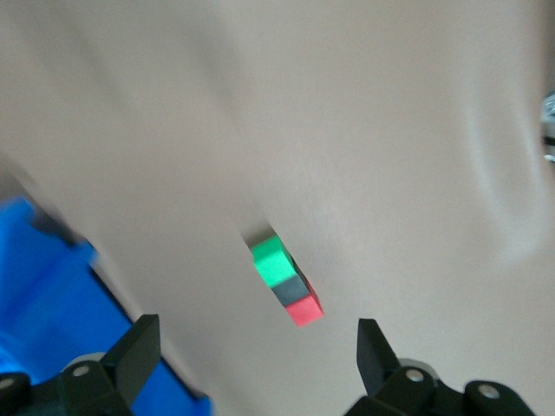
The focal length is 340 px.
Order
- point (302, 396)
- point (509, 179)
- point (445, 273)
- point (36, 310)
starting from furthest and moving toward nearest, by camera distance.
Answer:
point (302, 396) > point (445, 273) > point (509, 179) > point (36, 310)

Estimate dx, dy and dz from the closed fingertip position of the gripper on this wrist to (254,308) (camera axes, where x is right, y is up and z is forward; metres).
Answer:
(-0.021, -0.056, 0.246)

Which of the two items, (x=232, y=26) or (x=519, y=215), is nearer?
(x=232, y=26)

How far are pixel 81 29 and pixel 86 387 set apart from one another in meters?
0.309

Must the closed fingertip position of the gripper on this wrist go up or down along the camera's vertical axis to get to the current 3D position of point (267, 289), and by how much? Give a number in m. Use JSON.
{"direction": "down", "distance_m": 0.032}

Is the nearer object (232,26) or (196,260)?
(232,26)

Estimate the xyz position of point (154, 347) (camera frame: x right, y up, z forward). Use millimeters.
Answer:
(-55, -60, 146)

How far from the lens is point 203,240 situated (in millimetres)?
372

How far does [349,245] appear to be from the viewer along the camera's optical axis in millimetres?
391

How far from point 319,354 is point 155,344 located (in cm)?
34.1

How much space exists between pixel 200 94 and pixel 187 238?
6.00 inches

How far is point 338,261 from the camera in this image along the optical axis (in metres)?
0.396

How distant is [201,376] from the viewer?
0.441 m

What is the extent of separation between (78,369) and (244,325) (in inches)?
12.90

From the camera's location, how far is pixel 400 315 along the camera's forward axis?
1.414 ft

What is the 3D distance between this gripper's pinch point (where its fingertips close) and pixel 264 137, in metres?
0.221

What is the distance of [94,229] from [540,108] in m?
0.487

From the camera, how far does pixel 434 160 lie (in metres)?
0.360

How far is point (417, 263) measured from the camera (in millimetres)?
406

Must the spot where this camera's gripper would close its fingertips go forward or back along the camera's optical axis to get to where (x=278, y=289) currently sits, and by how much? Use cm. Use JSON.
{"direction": "forward", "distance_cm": 20.4}

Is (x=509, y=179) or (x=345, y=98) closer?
(x=345, y=98)

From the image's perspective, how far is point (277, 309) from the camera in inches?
16.30

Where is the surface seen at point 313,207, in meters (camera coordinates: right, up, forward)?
(0.037, 0.005, 0.369)

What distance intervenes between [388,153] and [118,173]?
28.0cm

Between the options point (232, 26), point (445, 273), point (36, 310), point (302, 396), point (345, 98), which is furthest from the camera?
point (302, 396)

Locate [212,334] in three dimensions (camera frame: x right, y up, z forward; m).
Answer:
(-0.085, -0.153, 0.418)

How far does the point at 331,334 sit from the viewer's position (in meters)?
0.433
